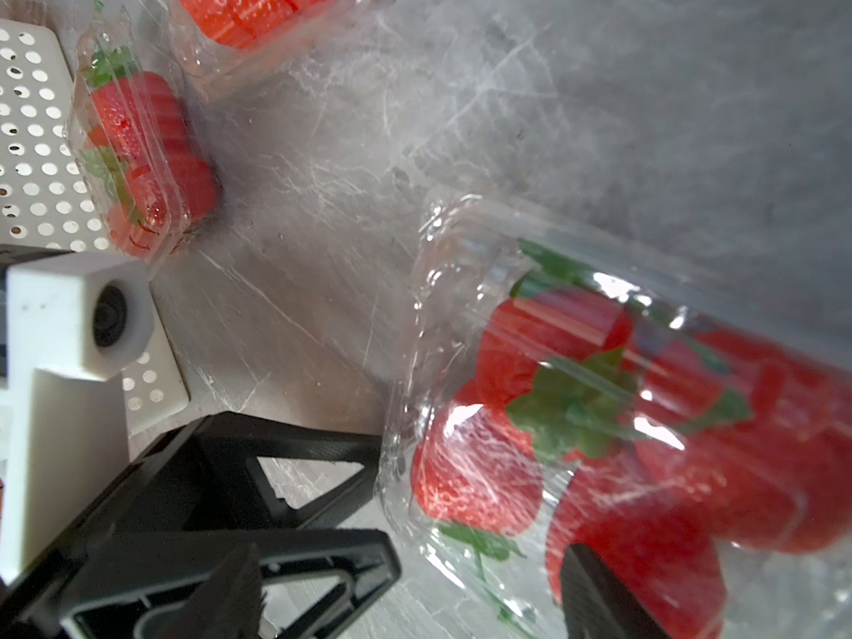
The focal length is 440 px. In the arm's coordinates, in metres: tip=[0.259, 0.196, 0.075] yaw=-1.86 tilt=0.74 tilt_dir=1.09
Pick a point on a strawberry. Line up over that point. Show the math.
Strawberry: at (474, 477)
Going straight down, the gripper lands at: (494, 490)
Offset right in the image: about -0.006 m
Offset up in the image: about 0.000 m
Image right, in the arm's axes = (cos(yaw), sin(yaw)) = (cos(-1.86), sin(-1.86)) = (-0.285, -0.958)
Image up, in the arm's axes = (-sin(yaw), cos(yaw)) = (0.958, -0.285)
Move = offset right * image right + offset up * image up = -0.006 * (-0.285, -0.958) + 0.000 * (0.958, -0.285) = (0.002, 0.006) m
Target = tip + move = (0.259, 0.196) + (0.002, 0.006) = (0.261, 0.202) m
Distance to move = sqrt(0.002^2 + 0.006^2) = 0.006 m
Lined up before moving (within 0.02 m)? 0.006 < 0.02, so yes
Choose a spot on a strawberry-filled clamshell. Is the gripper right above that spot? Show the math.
Strawberry-filled clamshell: at (610, 412)
Going straight down, the gripper lands at: (494, 490)
Offset right in the image: about 0.024 m
Offset up in the image: about 0.030 m
Image right, in the arm's axes = (cos(yaw), sin(yaw)) = (cos(-1.86), sin(-1.86)) = (-0.285, -0.958)
Image up, in the arm's axes = (-sin(yaw), cos(yaw)) = (0.958, -0.285)
Move = offset right * image right + offset up * image up = 0.024 * (-0.285, -0.958) + 0.030 * (0.958, -0.285) = (0.022, -0.032) m
Target = tip + move = (0.259, 0.196) + (0.022, -0.032) = (0.281, 0.164) m
Distance to move = sqrt(0.022^2 + (-0.032)^2) = 0.039 m
Lined up (within 0.02 m)? 0.039 >= 0.02, so no
